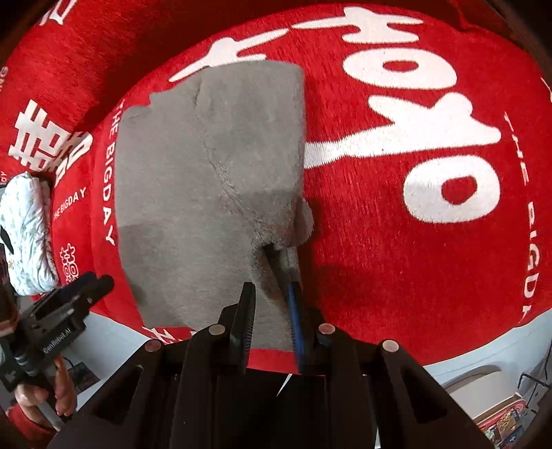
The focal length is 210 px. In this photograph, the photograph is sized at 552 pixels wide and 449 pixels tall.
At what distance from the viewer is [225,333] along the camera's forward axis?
0.247 feet

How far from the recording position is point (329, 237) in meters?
0.175

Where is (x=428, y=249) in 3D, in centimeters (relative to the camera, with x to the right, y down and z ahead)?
(13.4, 1.4, 14.7)

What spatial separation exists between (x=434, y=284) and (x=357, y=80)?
0.207 meters

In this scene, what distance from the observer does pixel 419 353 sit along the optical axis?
0.158 m

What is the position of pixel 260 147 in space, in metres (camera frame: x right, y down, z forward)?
(-0.010, -0.063, 0.146)

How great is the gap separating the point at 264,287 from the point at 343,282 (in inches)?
2.88

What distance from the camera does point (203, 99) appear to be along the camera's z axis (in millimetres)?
161

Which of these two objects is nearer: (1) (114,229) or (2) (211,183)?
(2) (211,183)

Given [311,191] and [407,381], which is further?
[311,191]

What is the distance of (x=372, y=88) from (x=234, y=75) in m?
0.133

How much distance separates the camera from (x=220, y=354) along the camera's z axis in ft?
0.225

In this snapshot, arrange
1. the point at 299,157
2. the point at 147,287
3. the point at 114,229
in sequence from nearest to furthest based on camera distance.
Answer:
1. the point at 299,157
2. the point at 147,287
3. the point at 114,229

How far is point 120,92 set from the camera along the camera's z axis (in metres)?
0.268

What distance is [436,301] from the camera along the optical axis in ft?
0.481

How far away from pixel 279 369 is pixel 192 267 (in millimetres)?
172

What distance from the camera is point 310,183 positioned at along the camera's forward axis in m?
0.177

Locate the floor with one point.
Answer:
(510,352)
